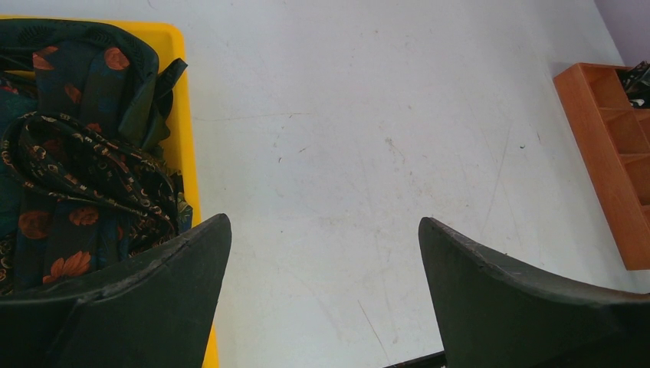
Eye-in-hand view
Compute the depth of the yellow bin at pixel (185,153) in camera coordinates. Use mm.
302

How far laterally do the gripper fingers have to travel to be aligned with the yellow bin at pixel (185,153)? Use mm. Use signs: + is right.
-127

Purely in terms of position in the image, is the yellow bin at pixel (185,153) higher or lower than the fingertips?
higher

